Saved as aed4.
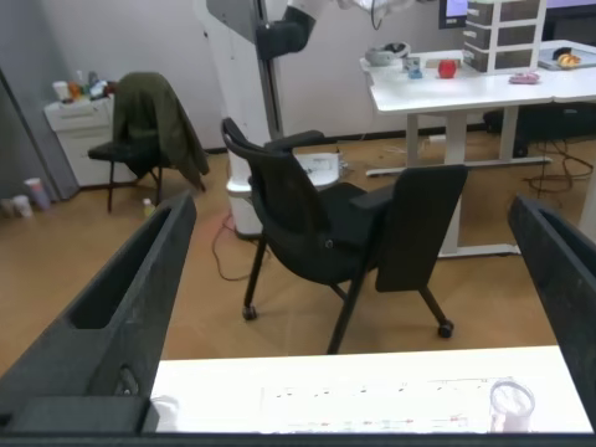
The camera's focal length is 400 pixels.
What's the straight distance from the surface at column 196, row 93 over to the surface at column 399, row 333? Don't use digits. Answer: two hundred fifty-one centimetres
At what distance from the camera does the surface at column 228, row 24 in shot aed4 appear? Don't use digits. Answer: one hundred sixty-three centimetres
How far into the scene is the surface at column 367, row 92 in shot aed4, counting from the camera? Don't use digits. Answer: three hundred two centimetres
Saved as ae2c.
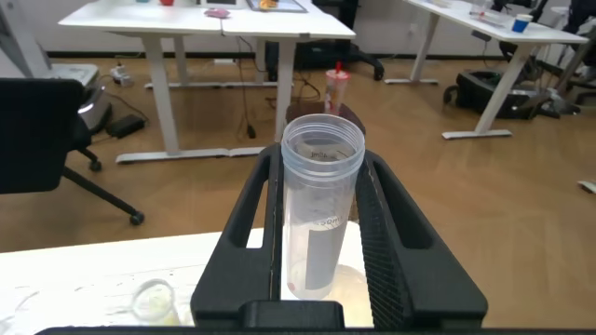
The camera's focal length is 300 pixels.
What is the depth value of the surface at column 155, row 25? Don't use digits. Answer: one hundred nineteen centimetres
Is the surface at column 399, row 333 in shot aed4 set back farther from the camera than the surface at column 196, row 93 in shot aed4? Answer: no
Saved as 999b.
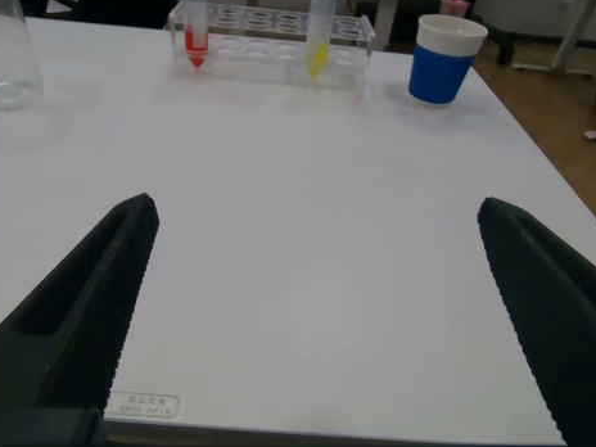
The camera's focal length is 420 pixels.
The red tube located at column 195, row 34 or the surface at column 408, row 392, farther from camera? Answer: the red tube located at column 195, row 34
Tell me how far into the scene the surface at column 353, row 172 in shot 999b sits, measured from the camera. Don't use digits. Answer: forty centimetres
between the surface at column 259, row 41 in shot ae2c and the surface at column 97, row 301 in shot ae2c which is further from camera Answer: the surface at column 259, row 41 in shot ae2c
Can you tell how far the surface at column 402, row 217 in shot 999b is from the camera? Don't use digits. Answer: thirty-six centimetres
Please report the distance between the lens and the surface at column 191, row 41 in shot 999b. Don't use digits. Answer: forty-nine centimetres
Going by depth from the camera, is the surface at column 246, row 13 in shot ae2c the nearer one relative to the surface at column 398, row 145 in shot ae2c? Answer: yes
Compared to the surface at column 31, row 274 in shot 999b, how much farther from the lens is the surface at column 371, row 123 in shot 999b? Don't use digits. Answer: twenty centimetres
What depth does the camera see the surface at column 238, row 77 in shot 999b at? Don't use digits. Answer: fifty-three centimetres
